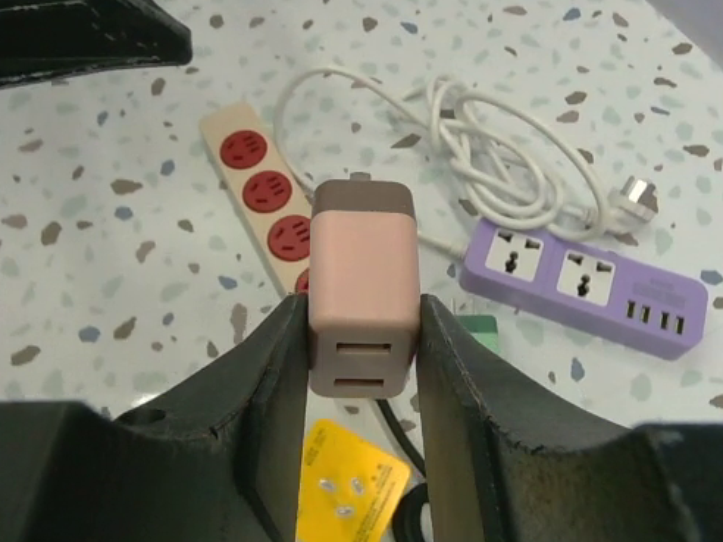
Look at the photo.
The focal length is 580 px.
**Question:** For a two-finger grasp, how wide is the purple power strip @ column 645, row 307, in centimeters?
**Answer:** approximately 5.5 centimeters

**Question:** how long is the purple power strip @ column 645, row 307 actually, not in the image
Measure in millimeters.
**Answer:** approximately 157 millimeters

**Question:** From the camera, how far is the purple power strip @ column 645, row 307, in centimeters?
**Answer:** approximately 37.7 centimeters

